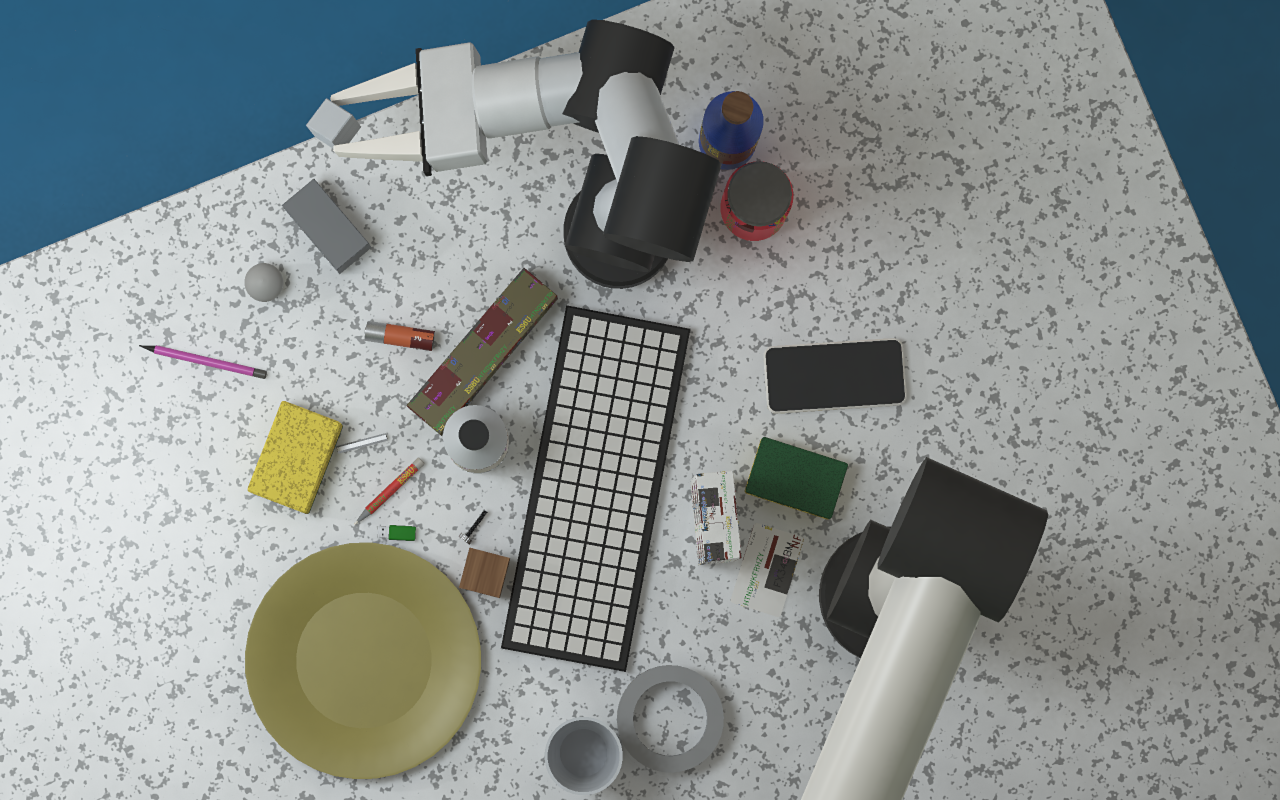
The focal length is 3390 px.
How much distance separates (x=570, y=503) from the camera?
346.4cm

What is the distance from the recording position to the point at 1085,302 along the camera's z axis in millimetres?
3505

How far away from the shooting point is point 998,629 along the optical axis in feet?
11.416

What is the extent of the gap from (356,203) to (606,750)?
61.9 cm

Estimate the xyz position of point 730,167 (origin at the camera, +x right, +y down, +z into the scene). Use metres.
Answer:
(0.093, -0.240, 3.491)

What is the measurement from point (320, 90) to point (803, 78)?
2.737 ft

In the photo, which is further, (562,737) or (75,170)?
(75,170)

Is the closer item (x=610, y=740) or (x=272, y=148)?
(x=610, y=740)

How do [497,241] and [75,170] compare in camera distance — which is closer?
[497,241]

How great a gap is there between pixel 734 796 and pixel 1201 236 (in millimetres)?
754

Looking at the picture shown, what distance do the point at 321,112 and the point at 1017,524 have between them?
0.830 m

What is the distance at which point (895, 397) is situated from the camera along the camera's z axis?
3.486m

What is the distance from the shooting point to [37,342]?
3482 mm

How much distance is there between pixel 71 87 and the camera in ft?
13.542

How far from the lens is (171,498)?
347.4 cm

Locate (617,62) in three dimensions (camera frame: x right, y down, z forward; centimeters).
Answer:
(-2.1, -32.0, 321.3)

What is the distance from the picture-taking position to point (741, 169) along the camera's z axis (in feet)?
11.104
